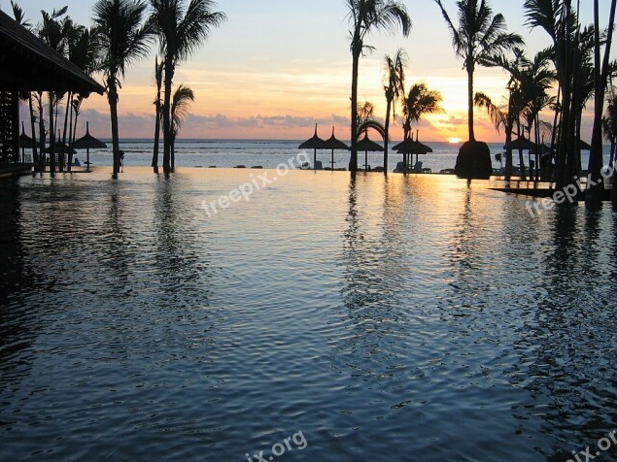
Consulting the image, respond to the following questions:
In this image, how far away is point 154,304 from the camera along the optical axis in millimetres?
7254

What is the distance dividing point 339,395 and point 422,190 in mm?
23152

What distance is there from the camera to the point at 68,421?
164 inches

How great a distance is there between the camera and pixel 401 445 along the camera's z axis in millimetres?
4037

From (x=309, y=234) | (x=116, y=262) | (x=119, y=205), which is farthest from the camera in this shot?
(x=119, y=205)

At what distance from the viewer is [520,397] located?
4.86 metres

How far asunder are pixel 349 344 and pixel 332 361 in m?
0.52

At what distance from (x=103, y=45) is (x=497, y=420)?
37771mm

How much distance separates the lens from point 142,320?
6.56m

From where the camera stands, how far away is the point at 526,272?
9.78m

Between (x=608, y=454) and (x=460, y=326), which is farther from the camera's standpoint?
(x=460, y=326)

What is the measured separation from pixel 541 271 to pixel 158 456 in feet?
24.1

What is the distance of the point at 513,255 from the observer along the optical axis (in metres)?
11.3

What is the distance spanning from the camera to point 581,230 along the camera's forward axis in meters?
15.1

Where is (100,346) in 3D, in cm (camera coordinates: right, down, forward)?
(-167, 93, 569)

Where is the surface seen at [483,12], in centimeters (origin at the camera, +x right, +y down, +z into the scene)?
(969, -1216, 3999)

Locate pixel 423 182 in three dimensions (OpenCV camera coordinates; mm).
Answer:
(5328, -2245, 33607)

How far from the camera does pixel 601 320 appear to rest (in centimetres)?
712

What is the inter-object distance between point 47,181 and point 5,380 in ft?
78.7

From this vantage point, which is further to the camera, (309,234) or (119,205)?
(119,205)

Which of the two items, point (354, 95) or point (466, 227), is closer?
point (466, 227)

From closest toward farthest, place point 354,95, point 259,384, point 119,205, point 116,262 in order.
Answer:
point 259,384 < point 116,262 < point 119,205 < point 354,95

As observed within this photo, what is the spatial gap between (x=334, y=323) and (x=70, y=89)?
82.7 feet
